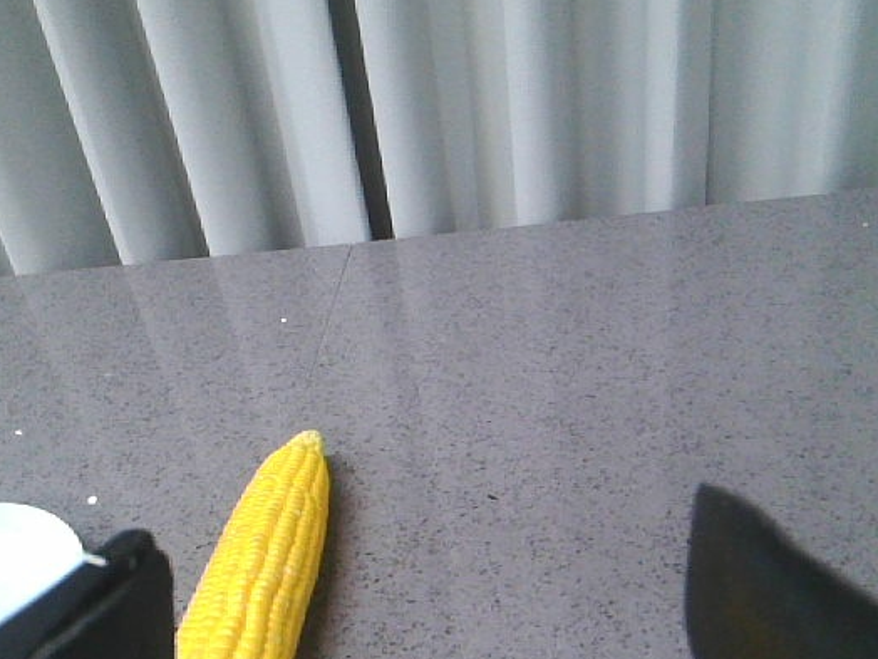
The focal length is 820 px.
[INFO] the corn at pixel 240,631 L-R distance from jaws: Left by 74 millimetres
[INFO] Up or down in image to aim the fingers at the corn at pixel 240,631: Down
